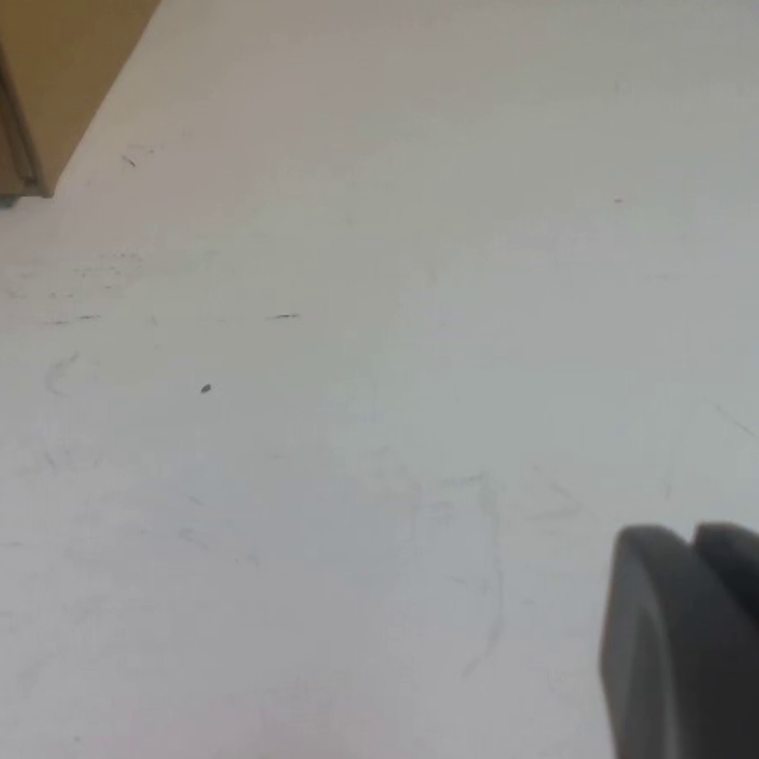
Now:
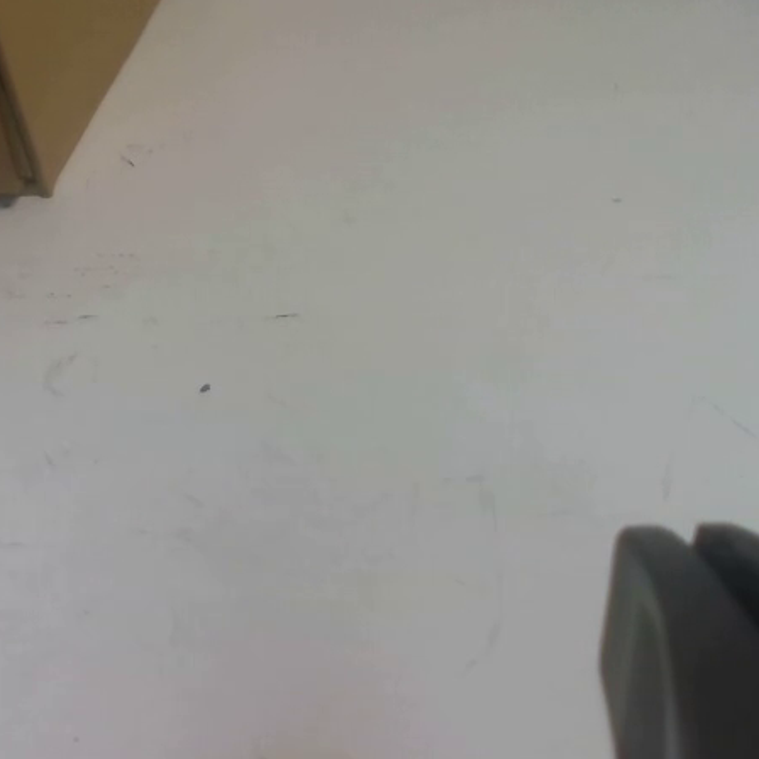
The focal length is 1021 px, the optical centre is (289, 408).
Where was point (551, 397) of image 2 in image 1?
[552, 398]
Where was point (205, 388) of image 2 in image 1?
[206, 389]
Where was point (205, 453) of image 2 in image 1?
[206, 454]
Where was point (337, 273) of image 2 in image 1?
[338, 273]
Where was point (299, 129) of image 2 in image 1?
[300, 129]
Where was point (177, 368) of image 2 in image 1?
[177, 369]
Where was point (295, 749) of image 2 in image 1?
[295, 751]
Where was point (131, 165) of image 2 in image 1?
[132, 165]
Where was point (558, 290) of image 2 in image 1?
[559, 290]
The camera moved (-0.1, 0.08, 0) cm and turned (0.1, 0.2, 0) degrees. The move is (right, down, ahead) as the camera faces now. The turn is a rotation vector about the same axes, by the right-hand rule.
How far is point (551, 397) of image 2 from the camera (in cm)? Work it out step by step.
Match in image 1: (552, 398)
Lens distortion: small
Without the rotation = (552, 398) rotated by (-0.1, -0.2, 0) degrees = (548, 400)
Parallax in x = 548 - 551 = -3 px, too small to triangulate
Depth by eye ≈ 33.6 cm
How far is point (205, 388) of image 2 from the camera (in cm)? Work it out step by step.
Match in image 1: (206, 389)
Lens distortion: small
Without the rotation = (206, 389) rotated by (-0.1, -0.2, 0) degrees = (202, 391)
Parallax in x = 202 - 205 = -3 px, too small to triangulate
Depth by eye ≈ 36.2 cm
